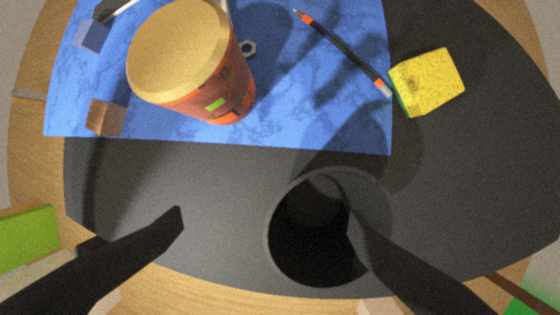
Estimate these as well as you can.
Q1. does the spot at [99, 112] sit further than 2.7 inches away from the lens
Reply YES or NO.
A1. YES.

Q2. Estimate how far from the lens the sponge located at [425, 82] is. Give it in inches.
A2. I'd estimate 6.6 inches.

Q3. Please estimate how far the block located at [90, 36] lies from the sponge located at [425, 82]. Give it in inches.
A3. Straight line: 17.5 inches.

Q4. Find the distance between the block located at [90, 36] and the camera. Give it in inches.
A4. Close to 6.6 inches.

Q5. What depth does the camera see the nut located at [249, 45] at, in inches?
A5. It's roughly 7.7 inches from the lens.

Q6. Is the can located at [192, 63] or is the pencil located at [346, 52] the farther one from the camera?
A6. The pencil is the farther one.

